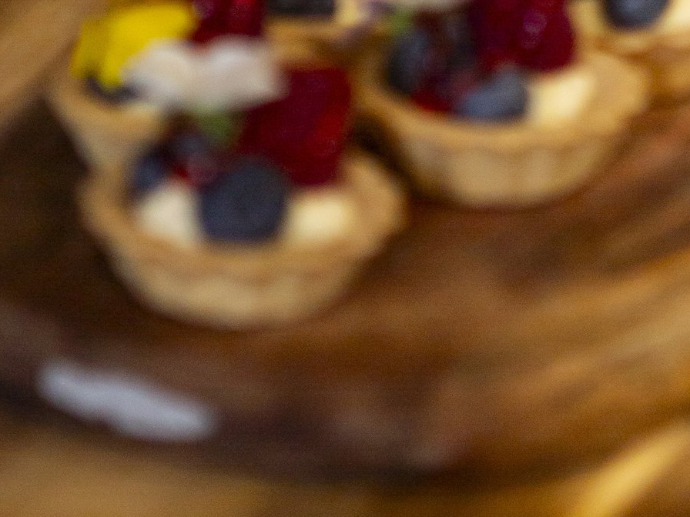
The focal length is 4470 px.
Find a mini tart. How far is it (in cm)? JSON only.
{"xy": [244, 269], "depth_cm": 71.1}
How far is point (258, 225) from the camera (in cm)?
71.3
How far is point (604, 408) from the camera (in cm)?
70.3
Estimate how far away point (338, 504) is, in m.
0.697
